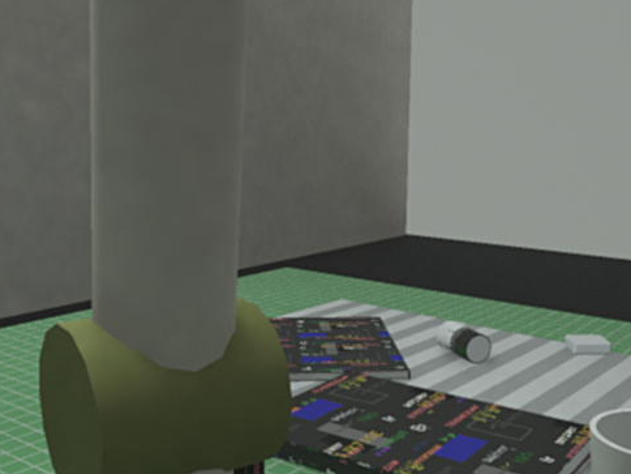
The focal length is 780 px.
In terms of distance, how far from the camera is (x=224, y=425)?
0.325m

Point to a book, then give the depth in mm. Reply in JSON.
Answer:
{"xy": [436, 448], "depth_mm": 573}

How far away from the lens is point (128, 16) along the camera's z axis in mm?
286

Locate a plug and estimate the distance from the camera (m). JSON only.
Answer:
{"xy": [587, 344], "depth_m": 0.859}

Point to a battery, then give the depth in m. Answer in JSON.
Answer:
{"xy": [464, 342], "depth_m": 0.824}

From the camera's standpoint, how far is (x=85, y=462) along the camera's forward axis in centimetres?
31.3

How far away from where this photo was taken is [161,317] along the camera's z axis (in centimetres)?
31.1

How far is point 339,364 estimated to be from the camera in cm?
79.5

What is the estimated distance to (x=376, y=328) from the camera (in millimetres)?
937

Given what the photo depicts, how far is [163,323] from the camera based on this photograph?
0.311 m

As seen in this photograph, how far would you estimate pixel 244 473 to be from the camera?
1.557 ft
